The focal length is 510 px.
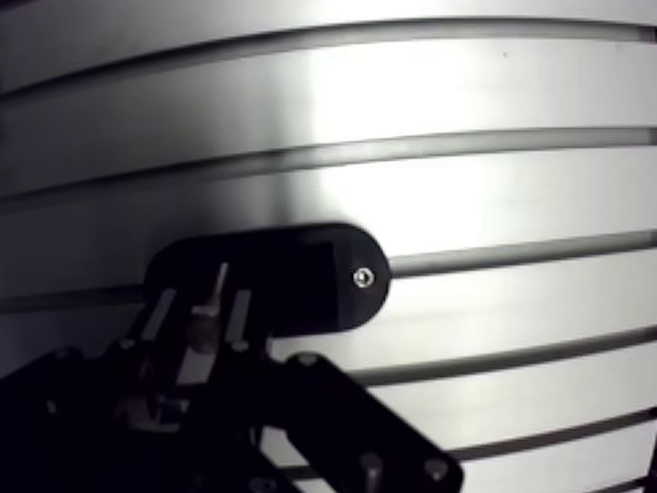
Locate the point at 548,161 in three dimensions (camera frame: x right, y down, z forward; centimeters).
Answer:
(9.7, -3.7, 20.7)

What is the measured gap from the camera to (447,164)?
208 mm

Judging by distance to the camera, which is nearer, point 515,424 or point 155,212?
point 155,212

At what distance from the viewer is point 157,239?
213mm

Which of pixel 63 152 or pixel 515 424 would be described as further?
pixel 515 424

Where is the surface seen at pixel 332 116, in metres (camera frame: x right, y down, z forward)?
(0.002, -0.053, 0.204)

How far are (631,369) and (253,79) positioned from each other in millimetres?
231

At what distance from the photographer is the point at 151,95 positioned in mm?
201

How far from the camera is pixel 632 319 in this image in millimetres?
221

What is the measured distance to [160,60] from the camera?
0.20m

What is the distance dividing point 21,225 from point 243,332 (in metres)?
0.14

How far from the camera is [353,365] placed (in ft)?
0.73

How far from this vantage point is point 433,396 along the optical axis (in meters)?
0.23

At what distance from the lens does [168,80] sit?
20.0 centimetres

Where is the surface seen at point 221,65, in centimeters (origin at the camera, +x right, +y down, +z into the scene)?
(-4.3, -7.5, 19.9)

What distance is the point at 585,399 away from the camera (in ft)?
0.75

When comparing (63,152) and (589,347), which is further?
(589,347)

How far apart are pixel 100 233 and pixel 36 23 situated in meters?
0.11

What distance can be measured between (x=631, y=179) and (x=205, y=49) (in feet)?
0.66

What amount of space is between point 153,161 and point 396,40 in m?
0.12

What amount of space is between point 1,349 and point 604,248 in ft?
1.01
